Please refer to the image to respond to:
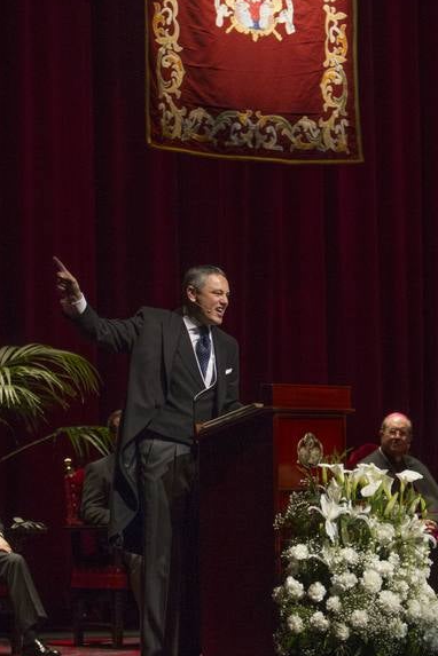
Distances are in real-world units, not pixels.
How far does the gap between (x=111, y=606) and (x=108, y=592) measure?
6 cm

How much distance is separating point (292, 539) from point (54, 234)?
7918 millimetres

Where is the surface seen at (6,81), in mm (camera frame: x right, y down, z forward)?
(-1082, -1254, 15425)

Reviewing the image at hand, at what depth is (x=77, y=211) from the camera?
612 inches

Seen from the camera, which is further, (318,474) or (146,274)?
(146,274)

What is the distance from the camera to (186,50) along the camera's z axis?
1529cm

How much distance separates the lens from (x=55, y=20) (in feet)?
50.9

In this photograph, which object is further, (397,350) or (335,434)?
(397,350)

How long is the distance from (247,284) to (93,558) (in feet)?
12.1

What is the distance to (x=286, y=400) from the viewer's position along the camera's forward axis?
7702 mm

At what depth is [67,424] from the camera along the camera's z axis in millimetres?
15071

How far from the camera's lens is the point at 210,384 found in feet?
28.4

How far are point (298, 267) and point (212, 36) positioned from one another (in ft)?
6.58

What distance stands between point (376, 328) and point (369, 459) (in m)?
3.09

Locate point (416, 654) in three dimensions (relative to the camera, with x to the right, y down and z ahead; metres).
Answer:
(0.48, 0.80, 7.36)

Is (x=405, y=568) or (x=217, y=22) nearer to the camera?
(x=405, y=568)

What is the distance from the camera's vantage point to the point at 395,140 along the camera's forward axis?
17.5 m

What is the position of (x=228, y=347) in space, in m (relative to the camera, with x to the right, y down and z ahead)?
(0.03, 0.06, 8.79)

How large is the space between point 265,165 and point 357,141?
0.90m

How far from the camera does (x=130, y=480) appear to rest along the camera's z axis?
841 centimetres

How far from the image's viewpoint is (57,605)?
15.0m
